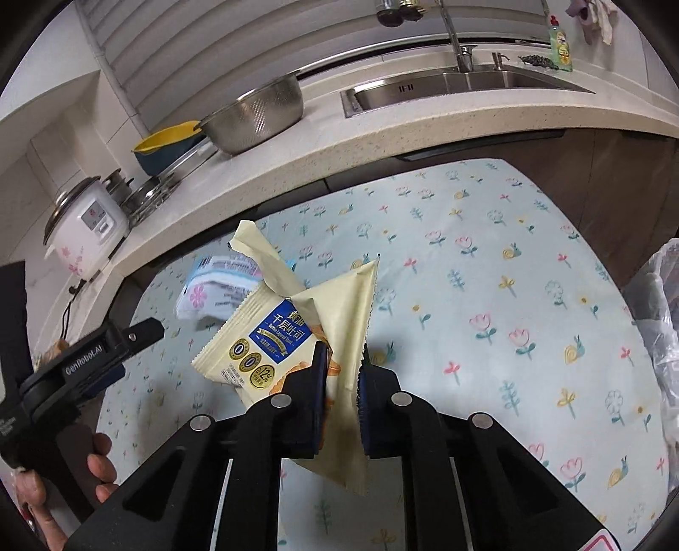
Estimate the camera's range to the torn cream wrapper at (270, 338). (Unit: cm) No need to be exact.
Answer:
Roughly 15 centimetres
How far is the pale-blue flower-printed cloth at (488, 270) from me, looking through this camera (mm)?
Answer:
Roughly 185 millimetres
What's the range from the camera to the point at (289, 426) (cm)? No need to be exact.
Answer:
Roughly 7 centimetres
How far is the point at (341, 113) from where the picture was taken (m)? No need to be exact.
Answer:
Roughly 0.41 metres
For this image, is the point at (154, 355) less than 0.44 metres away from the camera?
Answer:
Yep
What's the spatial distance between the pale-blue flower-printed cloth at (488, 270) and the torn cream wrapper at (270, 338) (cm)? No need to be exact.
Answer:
Roughly 17 centimetres
